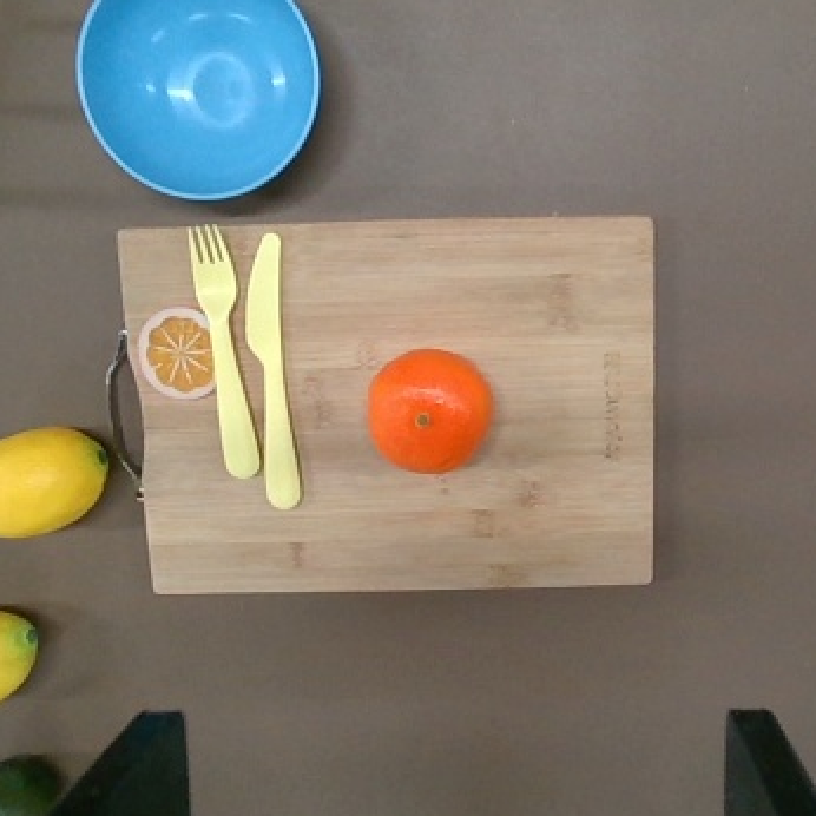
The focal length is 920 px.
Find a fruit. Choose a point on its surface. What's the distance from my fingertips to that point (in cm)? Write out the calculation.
Where the fingertips would meet: pixel (459, 730), depth: about 16.4 cm
Fruit: pixel (34, 479), depth: about 54.0 cm
Forward = object depth - fingertip depth = 54.0 - 16.4 = 37.6 cm
Right of the fingertips: about -27.7 cm
Down from the fingertips: about -0.6 cm
Straight-line distance = sqrt(forward^2 + right^2 + down^2) = sqrt(37.6^2 + (-27.7)^2 + (-0.6)^2) = 46.7 cm
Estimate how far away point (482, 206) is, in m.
0.568
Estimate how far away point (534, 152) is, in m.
0.562
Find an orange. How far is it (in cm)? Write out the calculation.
Pixel: (175, 364)
Opposite edges: (175, 307), (175, 397)
Size in the image = 397 - 307 = 90 px
Real size: about 5.6 cm
Distance = focal length * real size / size in the image = 920 * 5.6 / 90 = 57.2 cm
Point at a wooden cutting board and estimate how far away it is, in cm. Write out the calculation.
Pixel: (543, 303)
Opposite edges: (143, 410), (652, 400)
Size in the image = sqrt((652 - 143)^2 + (410 - 400)^2) = 509 px
Real size: about 32.1 cm
Distance = focal length * real size / size in the image = 920 * 32.1 / 509 = 58.0 cm
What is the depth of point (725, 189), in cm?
56.6
